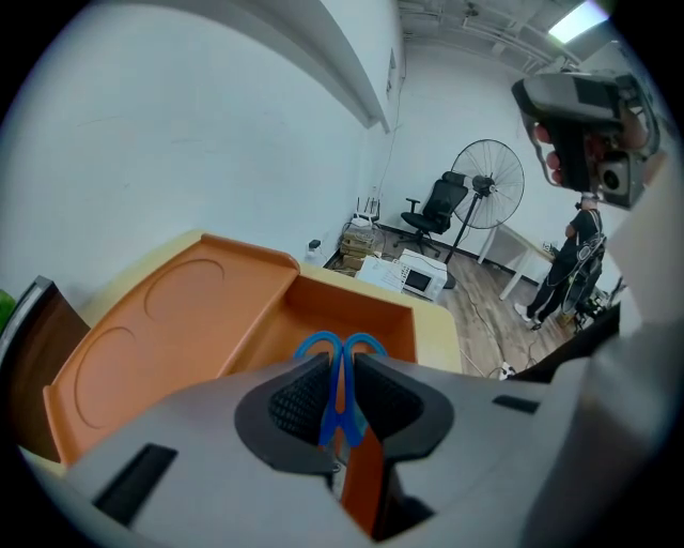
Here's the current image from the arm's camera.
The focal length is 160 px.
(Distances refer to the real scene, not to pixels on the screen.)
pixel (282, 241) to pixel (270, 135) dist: 466 mm
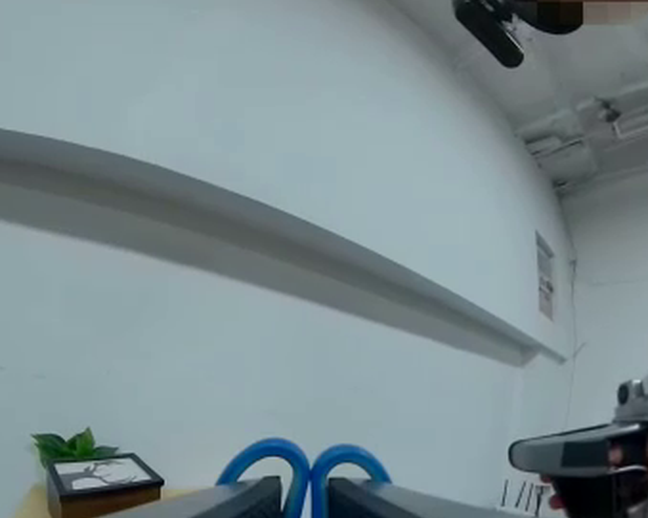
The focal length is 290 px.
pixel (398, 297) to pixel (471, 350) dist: 595 mm
